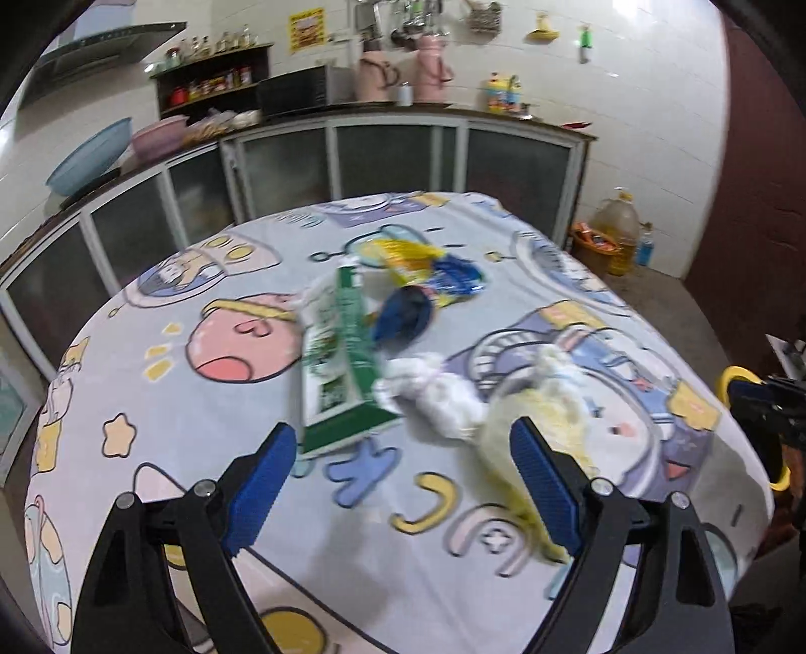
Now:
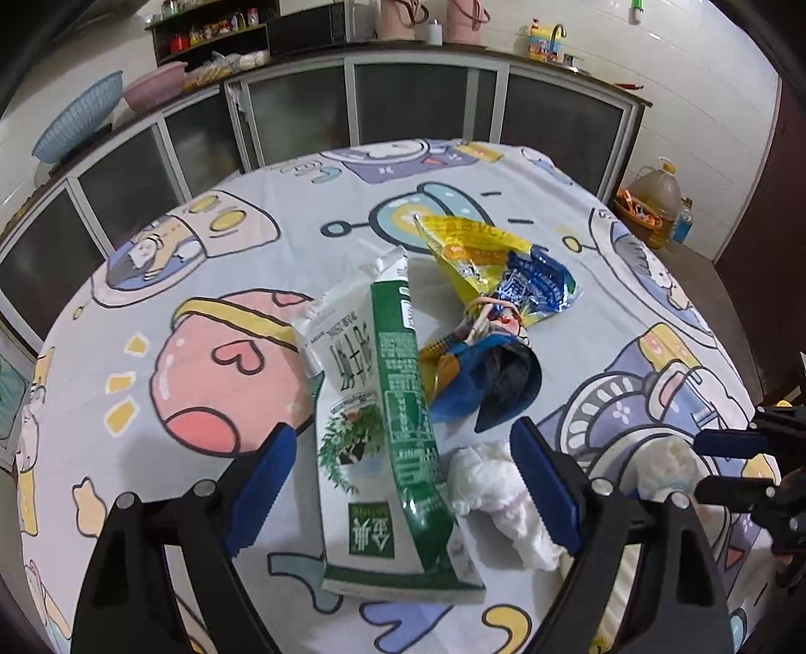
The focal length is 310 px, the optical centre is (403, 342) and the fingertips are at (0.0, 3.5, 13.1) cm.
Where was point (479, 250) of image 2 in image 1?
[415, 260]
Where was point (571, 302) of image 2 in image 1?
[482, 289]
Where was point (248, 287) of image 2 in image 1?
[258, 292]
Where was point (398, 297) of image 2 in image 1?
[354, 281]
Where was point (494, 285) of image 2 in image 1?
[422, 279]
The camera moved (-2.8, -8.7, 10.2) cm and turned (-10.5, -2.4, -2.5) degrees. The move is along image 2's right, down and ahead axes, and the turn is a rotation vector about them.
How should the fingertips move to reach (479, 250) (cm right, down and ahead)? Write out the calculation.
Match in image 1: (415, 260)
Lens distortion: small
Corrected for the turn = (415, 260) rotated by (10.5, 2.4, 2.5) degrees = (434, 196)
Disparity in y = 196 - 250 = -54 px
Pixels from centre = 196 - 342 = -146 px
Depth = (focal length * move down - pixels from centre * move ahead) / disparity = (310 * (-8.7) - (-146) * 10.2) / (-54) = (-2697 - (-1489.2)) / (-54) = -1207.8 / (-54) = 22.4 cm
Right of the camera: about 5.8 cm
Down from the camera: about -7.0 cm
Offset = (right, down, depth) - fingertips = (5.8, -7.0, 22.4) - (0.0, 3.5, 13.1) = (5.8, -10.5, 9.3) cm
Between the fingers? no
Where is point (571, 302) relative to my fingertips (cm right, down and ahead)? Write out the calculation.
Match in image 1: (482, 289)
Lens distortion: significant, but it mostly cancels in the depth
Corrected for the turn = (482, 289) rotated by (10.5, 2.4, 2.5) degrees = (504, 231)
Disparity in y = 231 - 302 = -71 px
Pixels from centre = 231 - 342 = -111 px
Depth = (focal length * move down - pixels from centre * move ahead) / disparity = (310 * (-8.7) - (-111) * 10.2) / (-71) = (-2697 - (-1132.2)) / (-71) = -1564.8 / (-71) = 22.0 cm
Right of the camera: about 13.4 cm
Down from the camera: about -3.2 cm
Offset = (right, down, depth) - fingertips = (13.4, -3.2, 22.0) - (0.0, 3.5, 13.1) = (13.4, -6.7, 8.9) cm
Between the fingers? no
